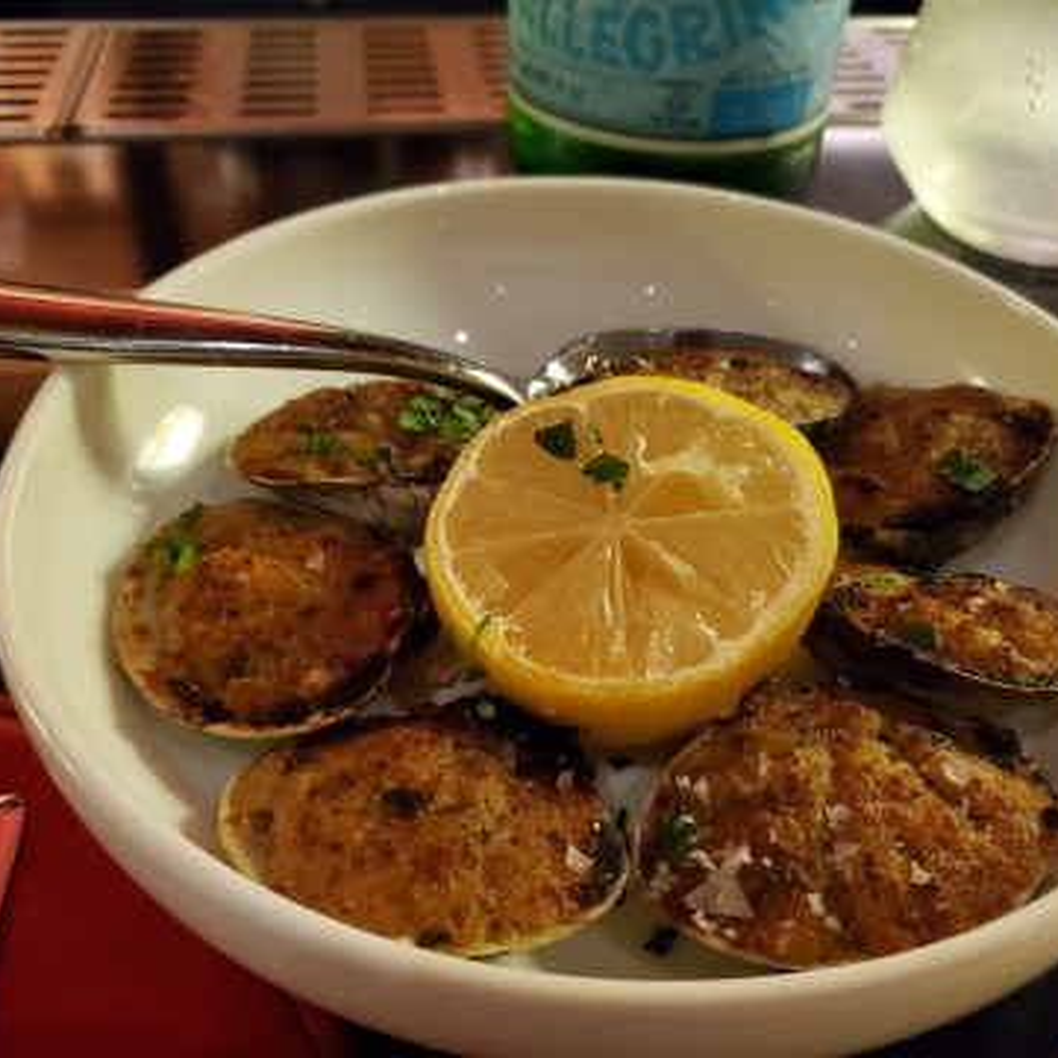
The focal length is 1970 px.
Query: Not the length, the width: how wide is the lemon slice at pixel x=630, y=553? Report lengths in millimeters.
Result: Just about 61mm.
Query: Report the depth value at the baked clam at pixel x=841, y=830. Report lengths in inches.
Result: Around 10.5in.
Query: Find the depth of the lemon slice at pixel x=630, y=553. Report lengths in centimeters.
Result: Roughly 29.4cm from the viewpoint.
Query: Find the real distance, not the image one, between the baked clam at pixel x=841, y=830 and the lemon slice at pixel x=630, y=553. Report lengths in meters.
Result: Around 0.054m, point to point.
